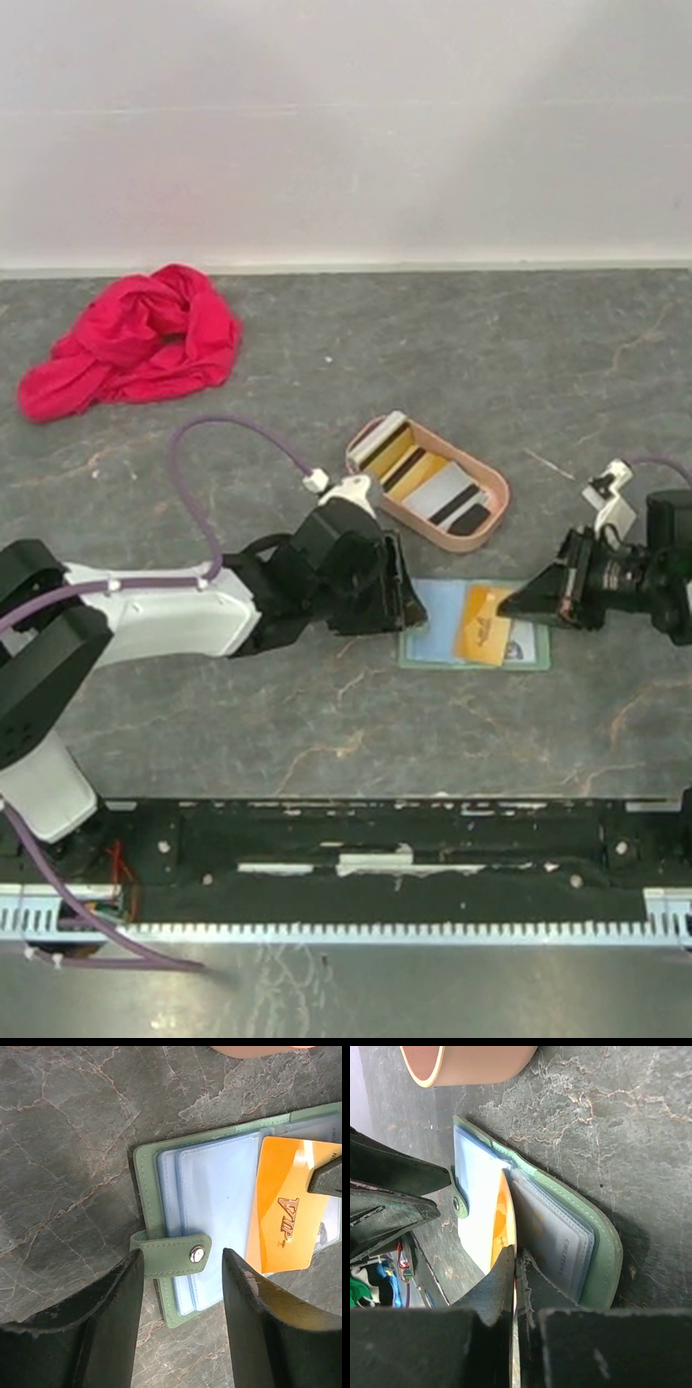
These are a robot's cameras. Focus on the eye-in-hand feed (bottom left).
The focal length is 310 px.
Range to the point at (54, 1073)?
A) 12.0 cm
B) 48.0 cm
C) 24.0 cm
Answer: A
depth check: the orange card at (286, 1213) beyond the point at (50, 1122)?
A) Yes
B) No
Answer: A
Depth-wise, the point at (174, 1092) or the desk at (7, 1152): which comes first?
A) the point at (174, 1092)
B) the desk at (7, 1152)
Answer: B
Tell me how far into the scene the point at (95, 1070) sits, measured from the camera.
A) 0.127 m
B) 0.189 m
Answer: A
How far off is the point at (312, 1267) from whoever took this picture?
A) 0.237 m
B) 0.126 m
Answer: A
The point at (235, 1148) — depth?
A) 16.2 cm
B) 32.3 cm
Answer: A
